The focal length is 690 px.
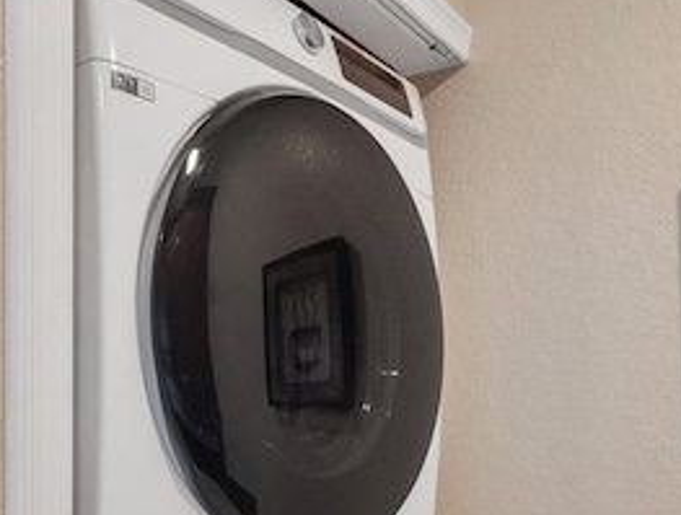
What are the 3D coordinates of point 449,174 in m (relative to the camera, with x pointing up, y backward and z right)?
(0.15, -1.40, 0.22)

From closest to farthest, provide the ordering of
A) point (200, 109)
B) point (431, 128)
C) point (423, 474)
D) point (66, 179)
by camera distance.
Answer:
point (66, 179)
point (200, 109)
point (423, 474)
point (431, 128)

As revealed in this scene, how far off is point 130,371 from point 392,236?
1.44 ft

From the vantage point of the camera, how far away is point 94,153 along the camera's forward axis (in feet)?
2.20

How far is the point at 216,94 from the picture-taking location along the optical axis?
2.62 ft

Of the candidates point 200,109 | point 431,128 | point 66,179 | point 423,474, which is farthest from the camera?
point 431,128

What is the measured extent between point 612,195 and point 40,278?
0.95m

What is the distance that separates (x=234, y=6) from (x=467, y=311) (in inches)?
27.7

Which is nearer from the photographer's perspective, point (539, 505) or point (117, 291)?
point (117, 291)

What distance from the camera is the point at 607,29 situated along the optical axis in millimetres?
1254

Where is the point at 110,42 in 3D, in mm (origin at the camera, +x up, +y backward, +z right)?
(187, -708, -206)

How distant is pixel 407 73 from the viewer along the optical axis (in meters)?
1.48

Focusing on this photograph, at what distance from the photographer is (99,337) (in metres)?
0.64

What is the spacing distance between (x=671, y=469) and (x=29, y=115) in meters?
1.01

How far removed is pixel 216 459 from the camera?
67 centimetres

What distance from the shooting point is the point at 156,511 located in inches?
25.2

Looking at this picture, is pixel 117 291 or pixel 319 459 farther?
pixel 319 459

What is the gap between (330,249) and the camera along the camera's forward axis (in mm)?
863

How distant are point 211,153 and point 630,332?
771mm

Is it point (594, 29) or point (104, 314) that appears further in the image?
point (594, 29)

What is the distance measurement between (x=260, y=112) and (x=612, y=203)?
677mm

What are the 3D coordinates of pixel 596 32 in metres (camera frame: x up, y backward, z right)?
(0.38, -1.26, 0.45)

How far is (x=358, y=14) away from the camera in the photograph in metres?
1.21
